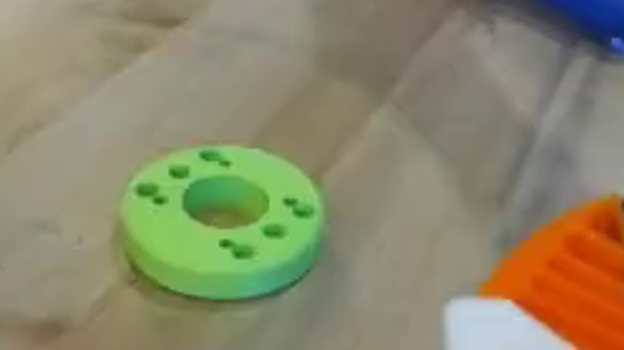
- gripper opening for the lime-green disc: 8 centimetres
